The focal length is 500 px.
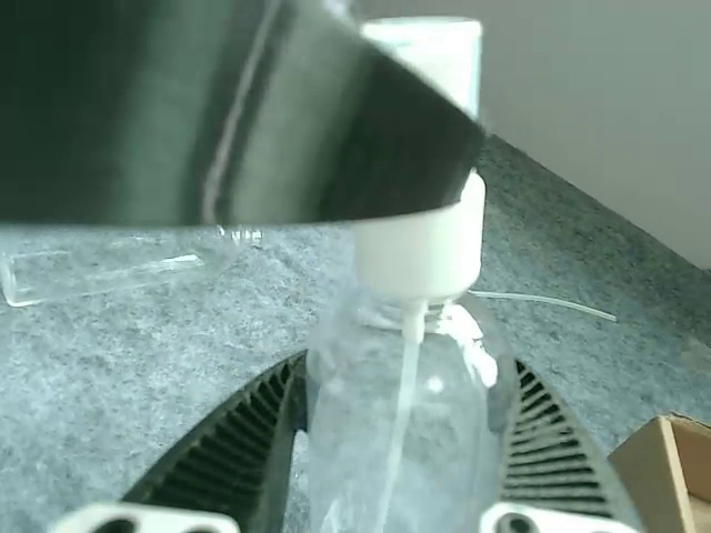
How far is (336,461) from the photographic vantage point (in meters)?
0.098

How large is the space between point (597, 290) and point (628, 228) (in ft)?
0.342

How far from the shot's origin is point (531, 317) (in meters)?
0.300

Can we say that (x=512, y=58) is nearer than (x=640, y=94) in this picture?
No

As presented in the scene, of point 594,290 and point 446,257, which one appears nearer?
point 446,257

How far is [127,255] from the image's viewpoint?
0.791 feet

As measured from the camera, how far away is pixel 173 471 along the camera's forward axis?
3.10 inches

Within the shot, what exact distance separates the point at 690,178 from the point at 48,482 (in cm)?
43.6

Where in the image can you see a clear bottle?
[400, 434]

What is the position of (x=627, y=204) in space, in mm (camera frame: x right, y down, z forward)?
(216, -52, 420)

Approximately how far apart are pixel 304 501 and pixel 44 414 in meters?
0.099

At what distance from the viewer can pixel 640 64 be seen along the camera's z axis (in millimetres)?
376

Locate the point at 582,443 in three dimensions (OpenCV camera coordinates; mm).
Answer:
(38, 32, 90)

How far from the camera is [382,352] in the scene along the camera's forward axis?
0.304 feet

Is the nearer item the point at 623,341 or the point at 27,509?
the point at 27,509

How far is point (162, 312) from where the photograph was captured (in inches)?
8.87

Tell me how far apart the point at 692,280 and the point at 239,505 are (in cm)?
40.9

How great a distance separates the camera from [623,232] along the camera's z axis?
404 mm
